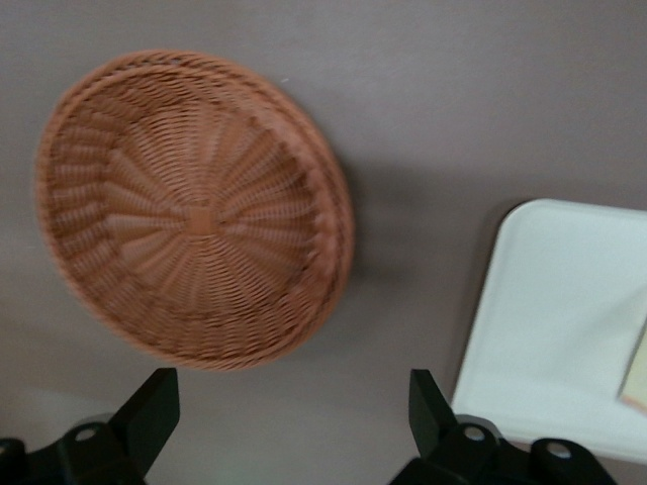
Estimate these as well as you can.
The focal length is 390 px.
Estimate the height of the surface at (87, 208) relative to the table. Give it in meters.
0.025 m
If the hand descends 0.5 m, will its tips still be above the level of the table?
no
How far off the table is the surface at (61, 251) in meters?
0.050 m
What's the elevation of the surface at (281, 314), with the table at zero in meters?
0.030 m
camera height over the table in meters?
0.369 m
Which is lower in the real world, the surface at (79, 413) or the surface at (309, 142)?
the surface at (79, 413)
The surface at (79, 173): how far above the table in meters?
0.032 m
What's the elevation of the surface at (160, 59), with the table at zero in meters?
0.060 m
